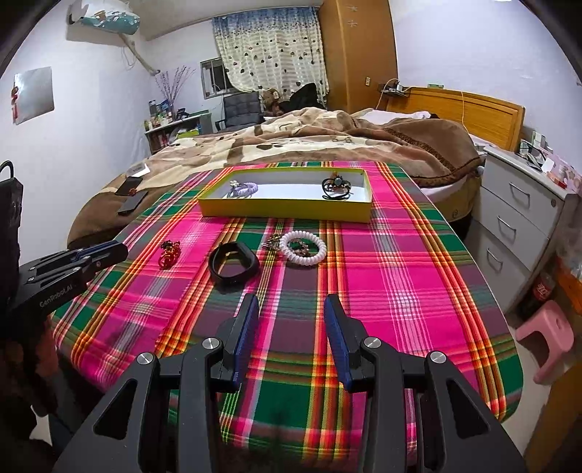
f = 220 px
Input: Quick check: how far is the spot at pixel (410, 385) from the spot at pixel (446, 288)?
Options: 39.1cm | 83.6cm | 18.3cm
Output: 18.3cm
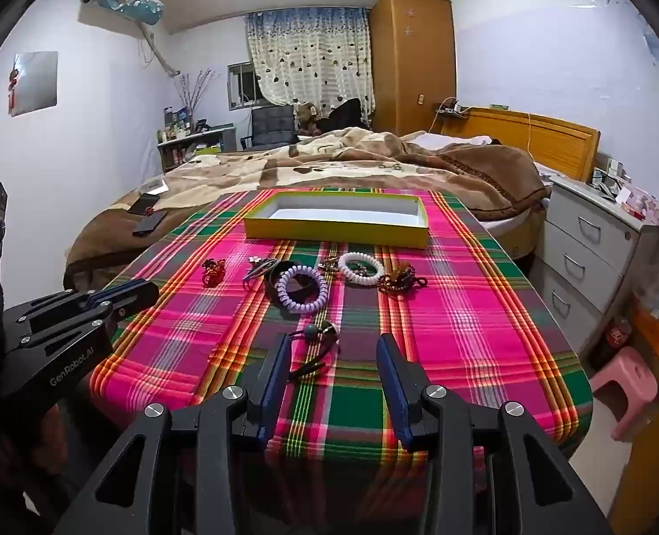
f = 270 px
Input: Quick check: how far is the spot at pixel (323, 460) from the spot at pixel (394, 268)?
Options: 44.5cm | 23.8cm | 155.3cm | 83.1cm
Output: 23.8cm
